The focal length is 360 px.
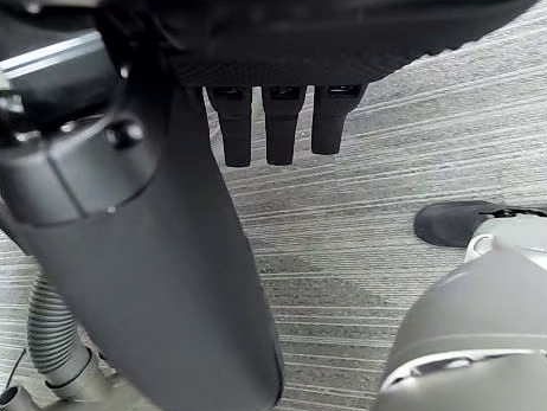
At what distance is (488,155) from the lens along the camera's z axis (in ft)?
1.69

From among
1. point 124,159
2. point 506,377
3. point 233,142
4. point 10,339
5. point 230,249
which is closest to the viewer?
point 124,159

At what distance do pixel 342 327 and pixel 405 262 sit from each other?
152 mm

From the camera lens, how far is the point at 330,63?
0.07 m

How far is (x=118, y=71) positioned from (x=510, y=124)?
0.58 m

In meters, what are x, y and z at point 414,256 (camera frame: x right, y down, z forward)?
(0.216, 0.077, 0.560)

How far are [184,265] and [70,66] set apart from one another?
35 mm

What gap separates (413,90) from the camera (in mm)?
546

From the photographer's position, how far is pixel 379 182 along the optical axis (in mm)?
575

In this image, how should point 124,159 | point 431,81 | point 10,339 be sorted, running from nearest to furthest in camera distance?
point 124,159 → point 431,81 → point 10,339

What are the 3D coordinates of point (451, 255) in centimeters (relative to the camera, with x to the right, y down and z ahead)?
(26.2, 7.2, 54.0)

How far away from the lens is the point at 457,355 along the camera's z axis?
120mm

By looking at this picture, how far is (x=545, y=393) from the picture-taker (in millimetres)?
100

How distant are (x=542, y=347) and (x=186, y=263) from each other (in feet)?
0.40

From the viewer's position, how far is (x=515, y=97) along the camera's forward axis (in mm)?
497

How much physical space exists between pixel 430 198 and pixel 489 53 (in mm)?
221

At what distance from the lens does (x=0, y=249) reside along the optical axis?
0.97 metres

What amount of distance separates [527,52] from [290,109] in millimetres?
529

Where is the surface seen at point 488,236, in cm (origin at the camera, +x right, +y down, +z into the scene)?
(24.4, 3.4, 41.7)

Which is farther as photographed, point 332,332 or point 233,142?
point 332,332

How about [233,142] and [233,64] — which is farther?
[233,142]

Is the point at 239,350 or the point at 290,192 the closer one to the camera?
the point at 239,350

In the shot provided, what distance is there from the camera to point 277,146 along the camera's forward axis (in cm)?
15.3
